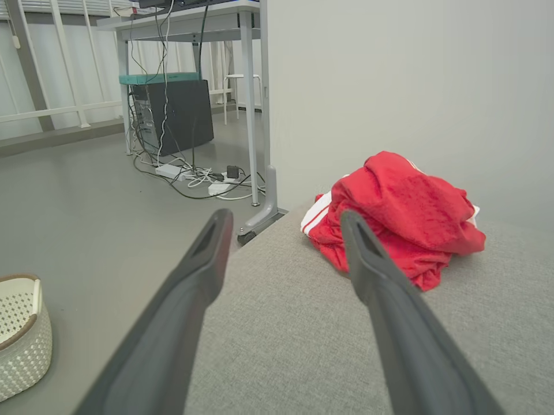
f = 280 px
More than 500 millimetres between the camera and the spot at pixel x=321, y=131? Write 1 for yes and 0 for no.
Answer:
1
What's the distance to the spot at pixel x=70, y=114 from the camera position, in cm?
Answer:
Maybe 231.5 centimetres.
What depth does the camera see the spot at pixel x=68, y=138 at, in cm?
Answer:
That's 230.0 centimetres.
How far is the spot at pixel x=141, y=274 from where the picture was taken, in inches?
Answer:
That's 36.2 inches.
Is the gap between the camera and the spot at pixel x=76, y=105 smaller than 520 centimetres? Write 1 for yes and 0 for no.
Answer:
1
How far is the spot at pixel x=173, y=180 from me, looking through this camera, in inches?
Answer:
Somewhere near 61.7 inches.
